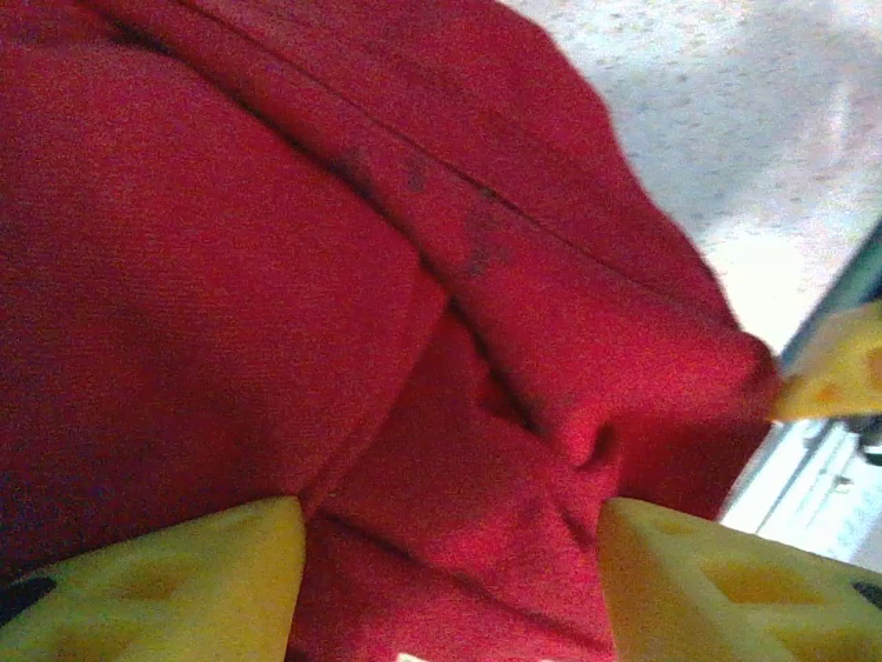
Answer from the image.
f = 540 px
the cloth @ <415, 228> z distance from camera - 104 millimeters
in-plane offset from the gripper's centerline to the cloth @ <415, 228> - Left by 7 millimeters, up by 43 millimeters
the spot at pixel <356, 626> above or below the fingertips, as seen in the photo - Below
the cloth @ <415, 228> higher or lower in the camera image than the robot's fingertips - Higher
